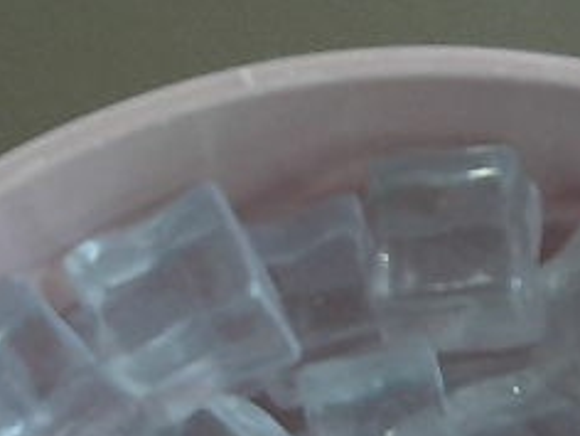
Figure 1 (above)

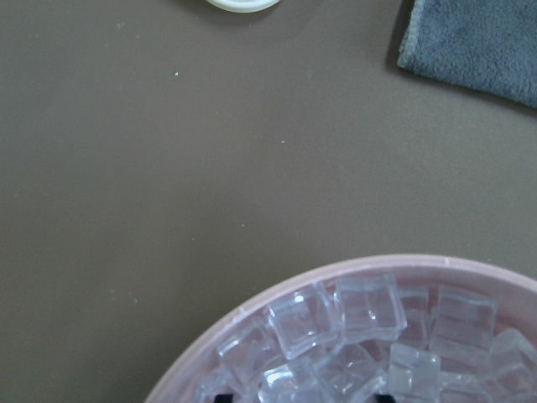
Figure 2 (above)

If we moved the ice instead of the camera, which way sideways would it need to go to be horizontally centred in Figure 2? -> Left.
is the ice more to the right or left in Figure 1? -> Right.
